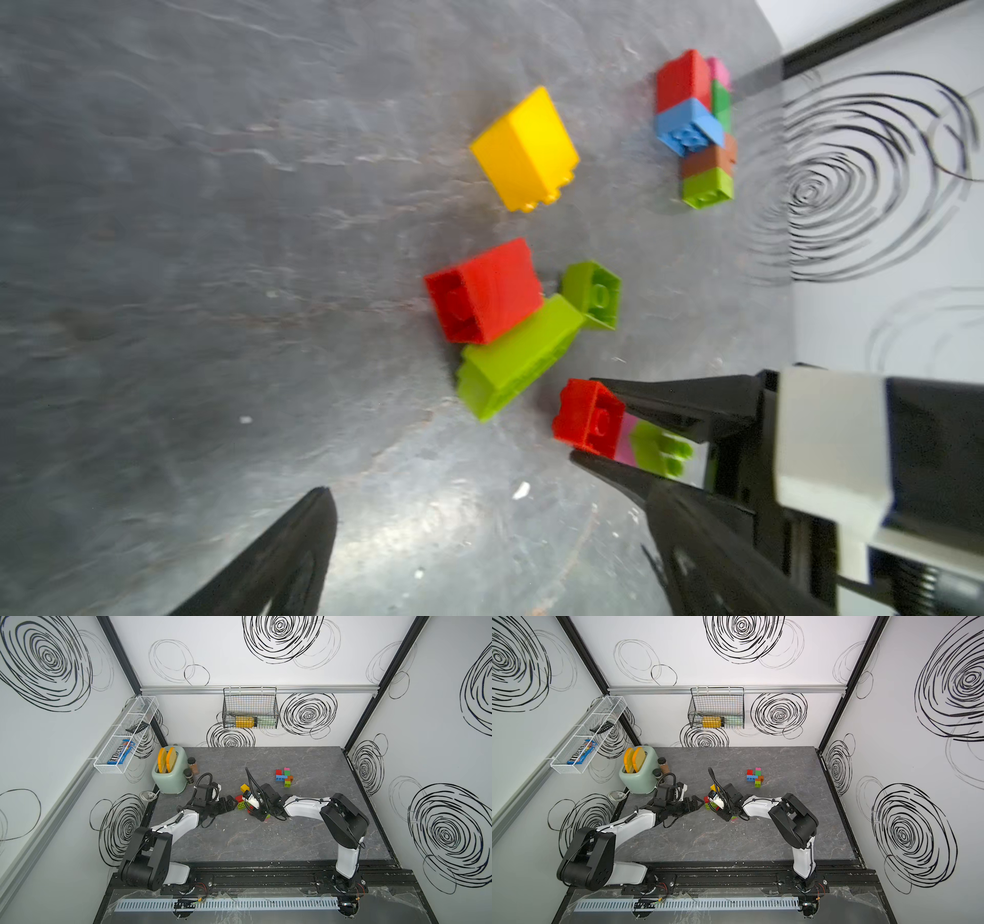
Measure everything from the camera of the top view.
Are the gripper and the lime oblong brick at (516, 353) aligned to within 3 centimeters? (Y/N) Y
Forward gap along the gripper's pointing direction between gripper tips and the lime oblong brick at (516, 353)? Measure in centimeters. 6.3 centimeters
